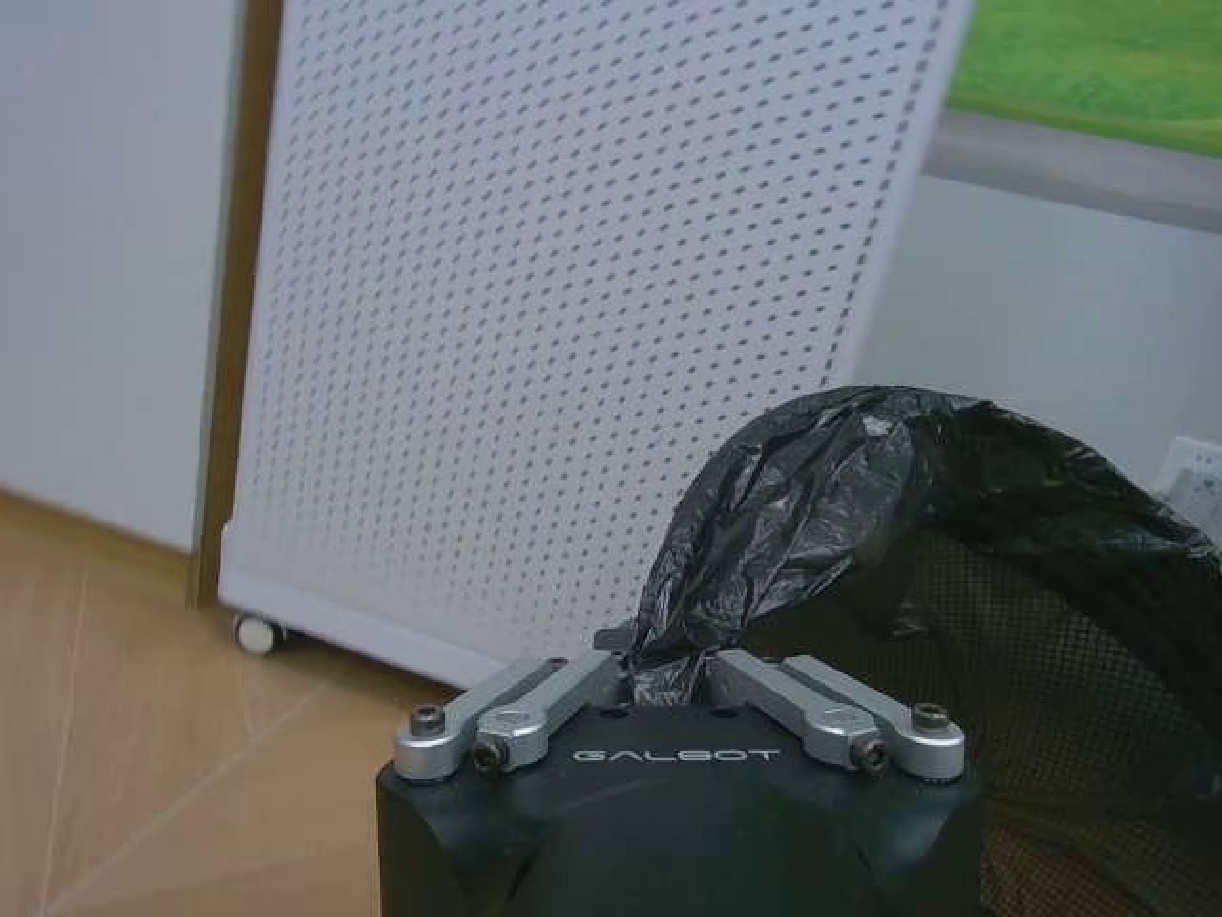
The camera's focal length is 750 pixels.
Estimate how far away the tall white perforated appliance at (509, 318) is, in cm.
66.9
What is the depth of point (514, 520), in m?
0.687
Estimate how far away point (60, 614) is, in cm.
80.0
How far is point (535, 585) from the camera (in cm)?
69.8
